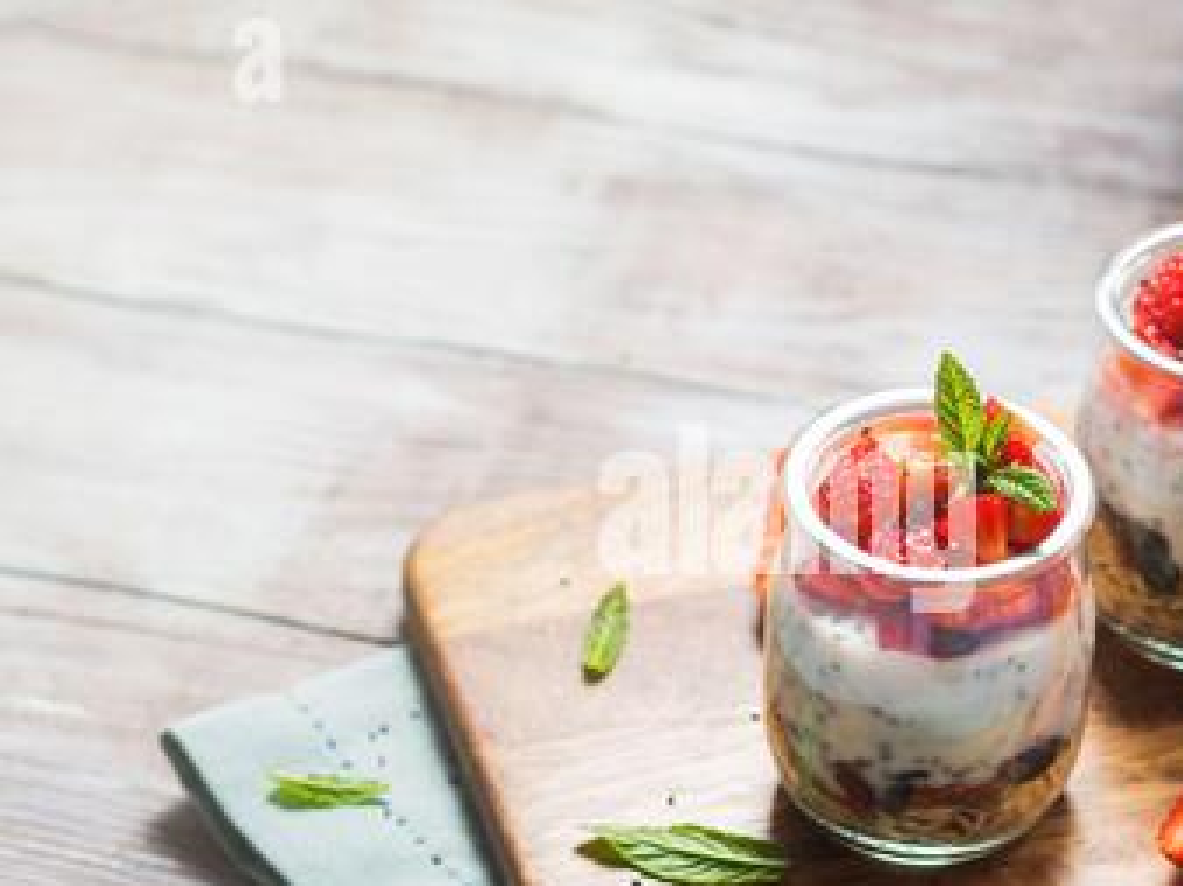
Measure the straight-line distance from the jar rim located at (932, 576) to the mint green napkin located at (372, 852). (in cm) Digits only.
14

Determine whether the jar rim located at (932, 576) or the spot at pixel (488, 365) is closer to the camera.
jar rim located at (932, 576)

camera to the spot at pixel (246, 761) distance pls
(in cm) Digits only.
74

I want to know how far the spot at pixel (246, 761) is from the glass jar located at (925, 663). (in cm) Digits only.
16

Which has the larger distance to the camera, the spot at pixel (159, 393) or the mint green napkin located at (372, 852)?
spot at pixel (159, 393)

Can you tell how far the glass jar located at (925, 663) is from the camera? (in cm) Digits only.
66

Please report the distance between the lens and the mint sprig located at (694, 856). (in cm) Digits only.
70

